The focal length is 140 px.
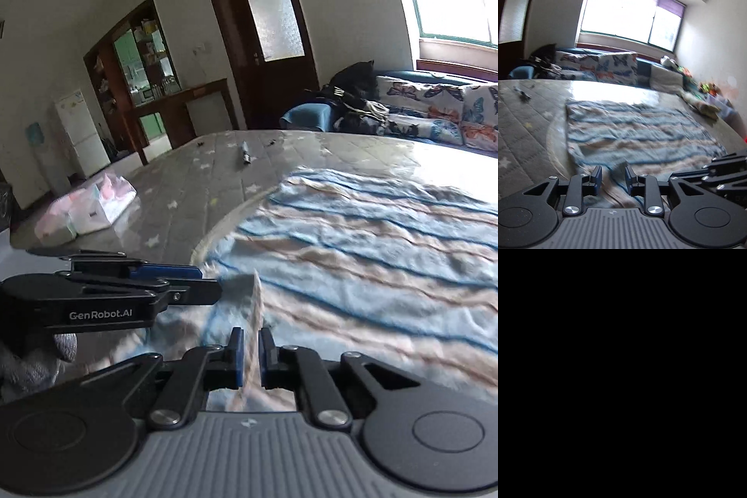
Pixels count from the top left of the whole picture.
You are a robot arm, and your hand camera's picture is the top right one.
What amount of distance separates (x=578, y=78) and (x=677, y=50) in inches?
94.96

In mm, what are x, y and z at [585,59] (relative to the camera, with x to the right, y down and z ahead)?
(-463, -852, 1688)

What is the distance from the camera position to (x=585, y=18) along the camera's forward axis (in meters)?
2.09

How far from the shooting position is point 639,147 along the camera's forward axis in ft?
0.91

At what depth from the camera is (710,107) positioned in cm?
56.8

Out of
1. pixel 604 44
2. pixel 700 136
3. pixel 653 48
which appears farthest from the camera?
pixel 653 48

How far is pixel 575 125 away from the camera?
0.28m

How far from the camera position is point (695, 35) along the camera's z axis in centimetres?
217.9

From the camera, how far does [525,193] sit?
6.3 cm

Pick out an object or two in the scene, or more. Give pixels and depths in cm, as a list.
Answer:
- grey star-quilted table cover (498,134): 20.1 cm
- garment (632,132): 31.7 cm

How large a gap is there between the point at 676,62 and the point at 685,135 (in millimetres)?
3011

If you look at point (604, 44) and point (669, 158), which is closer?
point (669, 158)

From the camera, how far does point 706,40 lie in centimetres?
194.3

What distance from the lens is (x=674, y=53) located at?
9.315 feet

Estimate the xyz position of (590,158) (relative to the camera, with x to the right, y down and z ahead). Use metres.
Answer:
(-0.051, 0.055, 0.221)

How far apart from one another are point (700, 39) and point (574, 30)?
2.23 m

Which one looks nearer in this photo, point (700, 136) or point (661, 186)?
point (661, 186)

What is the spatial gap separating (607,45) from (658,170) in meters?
2.66
